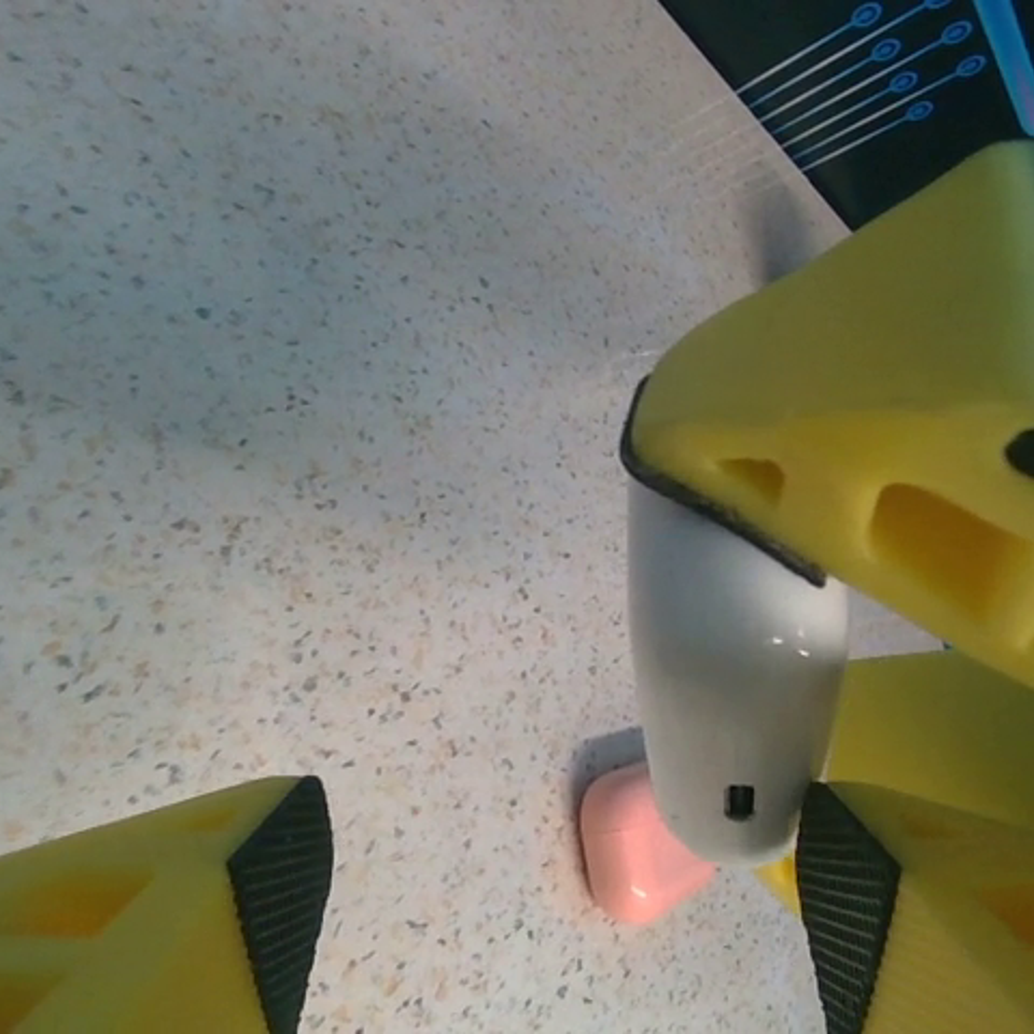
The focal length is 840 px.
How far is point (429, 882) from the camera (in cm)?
20.7
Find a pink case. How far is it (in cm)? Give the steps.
Location: (640, 871)
Endpoints: (590, 786), (671, 908)
Size in the image = sqrt((671 - 590)^2 + (908 - 786)^2) = 146 px
Actual size: about 4.5 cm
Distance = focal length * actual size / size in the image = 840 * 4.5 / 146 = 25.9 cm
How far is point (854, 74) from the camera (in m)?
0.55
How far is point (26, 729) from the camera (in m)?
0.15
